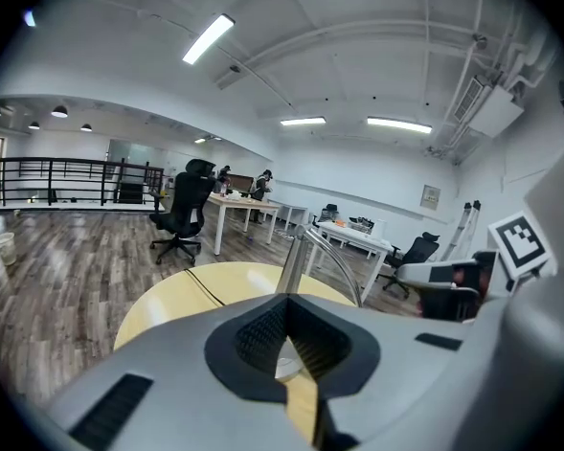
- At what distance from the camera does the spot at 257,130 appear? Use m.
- 4.203 m or so.
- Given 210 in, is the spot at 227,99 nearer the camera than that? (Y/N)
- Y
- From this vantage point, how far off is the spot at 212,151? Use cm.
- Approximately 529.4 cm.
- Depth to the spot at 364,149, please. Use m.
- Its depth is about 3.461 m.
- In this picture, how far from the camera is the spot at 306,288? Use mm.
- The spot at 306,288 sits about 472 mm away.
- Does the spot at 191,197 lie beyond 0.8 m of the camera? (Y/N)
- Y
